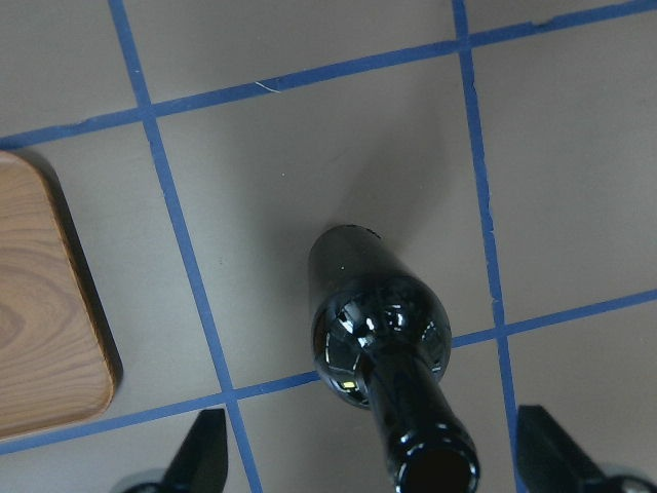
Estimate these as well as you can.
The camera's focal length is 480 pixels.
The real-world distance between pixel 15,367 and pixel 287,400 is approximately 223 mm.
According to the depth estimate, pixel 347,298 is 233 mm from the camera.
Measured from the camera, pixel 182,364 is 398 mm away.
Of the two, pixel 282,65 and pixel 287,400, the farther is pixel 287,400.
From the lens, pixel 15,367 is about 385 mm away.
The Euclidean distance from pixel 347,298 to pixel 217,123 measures 193 mm.
